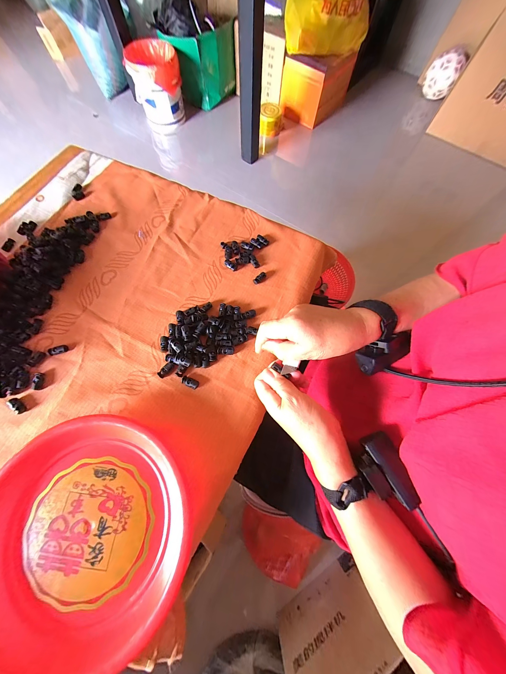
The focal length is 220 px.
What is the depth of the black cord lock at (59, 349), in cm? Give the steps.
Edges: (47, 353), (68, 347)
Real size: about 3.7 cm
Size in pixels = sqrt((68 - 47)^2 + (353 - 347)^2) = 22 px
Depth = focal length * real size / size in pixels = 220 * 3.7 / 22 = 37.0 cm
